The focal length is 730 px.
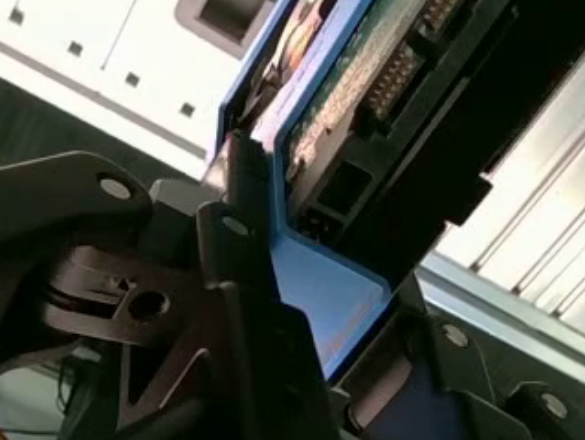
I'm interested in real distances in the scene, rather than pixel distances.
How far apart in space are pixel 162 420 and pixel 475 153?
7.9 cm

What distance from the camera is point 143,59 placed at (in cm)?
46.5

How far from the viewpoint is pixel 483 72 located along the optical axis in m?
0.127

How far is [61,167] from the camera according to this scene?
0.359 ft

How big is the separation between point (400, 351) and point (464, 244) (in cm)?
41.0

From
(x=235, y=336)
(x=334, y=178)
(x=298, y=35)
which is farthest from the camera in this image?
(x=298, y=35)

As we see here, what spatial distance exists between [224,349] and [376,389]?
0.050 meters

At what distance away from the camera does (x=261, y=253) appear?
11.6 cm

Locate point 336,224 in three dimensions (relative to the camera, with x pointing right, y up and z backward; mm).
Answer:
(8, -1, -140)

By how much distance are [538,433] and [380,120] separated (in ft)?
0.198

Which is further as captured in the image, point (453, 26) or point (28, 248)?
point (453, 26)

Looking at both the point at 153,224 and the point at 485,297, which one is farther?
the point at 485,297

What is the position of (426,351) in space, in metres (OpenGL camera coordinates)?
(0.023, -0.023, -0.125)

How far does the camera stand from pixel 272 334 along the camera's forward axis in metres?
0.094

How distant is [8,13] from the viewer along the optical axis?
17.68 inches

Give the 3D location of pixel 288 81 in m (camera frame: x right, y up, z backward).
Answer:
(-0.001, 0.035, -0.191)

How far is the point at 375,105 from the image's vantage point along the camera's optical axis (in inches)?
5.22

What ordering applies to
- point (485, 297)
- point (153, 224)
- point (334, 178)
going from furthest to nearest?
1. point (485, 297)
2. point (334, 178)
3. point (153, 224)

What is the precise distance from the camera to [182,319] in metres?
0.113

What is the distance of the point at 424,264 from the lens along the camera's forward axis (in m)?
0.534

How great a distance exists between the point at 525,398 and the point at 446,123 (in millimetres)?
50

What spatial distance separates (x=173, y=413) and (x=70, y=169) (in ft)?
0.148

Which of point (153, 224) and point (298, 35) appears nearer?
point (153, 224)
